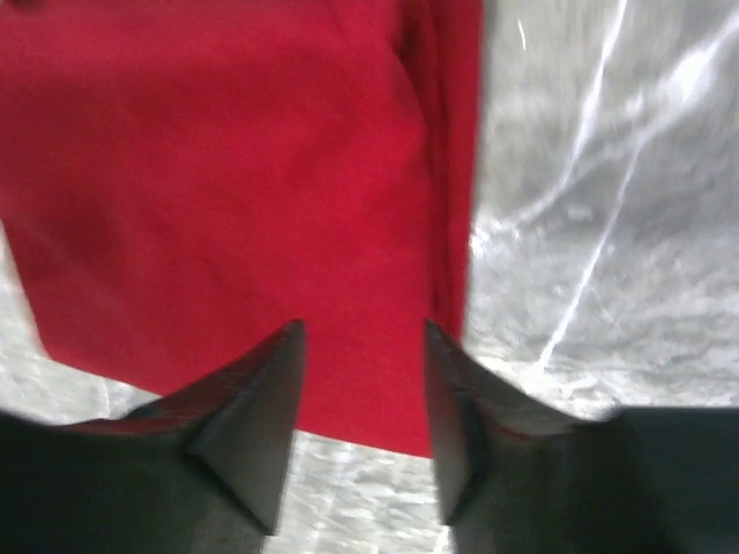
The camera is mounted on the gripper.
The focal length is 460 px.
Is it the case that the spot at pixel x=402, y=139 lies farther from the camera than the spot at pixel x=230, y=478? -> Yep.
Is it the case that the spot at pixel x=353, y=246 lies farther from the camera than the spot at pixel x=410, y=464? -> Nope.
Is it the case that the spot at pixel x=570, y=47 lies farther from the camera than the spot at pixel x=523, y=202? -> Nope.
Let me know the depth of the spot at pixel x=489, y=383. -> 9.3 centimeters.
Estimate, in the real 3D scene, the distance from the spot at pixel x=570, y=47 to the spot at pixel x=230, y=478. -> 16.3 centimeters.
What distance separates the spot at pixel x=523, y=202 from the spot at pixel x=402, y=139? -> 5.5 centimeters.
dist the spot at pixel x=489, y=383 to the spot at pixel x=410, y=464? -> 19.6 centimeters.
